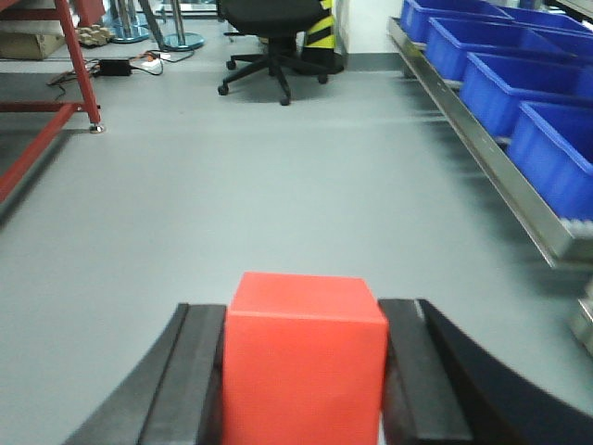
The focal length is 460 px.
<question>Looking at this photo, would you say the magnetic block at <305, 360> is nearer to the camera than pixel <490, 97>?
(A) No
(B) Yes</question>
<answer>B</answer>
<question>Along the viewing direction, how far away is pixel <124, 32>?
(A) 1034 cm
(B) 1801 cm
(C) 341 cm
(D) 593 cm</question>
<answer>C</answer>
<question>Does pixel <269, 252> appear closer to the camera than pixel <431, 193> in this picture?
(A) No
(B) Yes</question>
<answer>B</answer>
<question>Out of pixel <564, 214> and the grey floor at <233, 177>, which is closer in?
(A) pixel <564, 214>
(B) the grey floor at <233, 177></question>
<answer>A</answer>
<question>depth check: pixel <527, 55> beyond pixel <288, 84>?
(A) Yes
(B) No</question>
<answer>B</answer>
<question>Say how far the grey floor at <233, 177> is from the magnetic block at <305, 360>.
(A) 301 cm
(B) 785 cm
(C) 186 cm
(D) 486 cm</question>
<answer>C</answer>
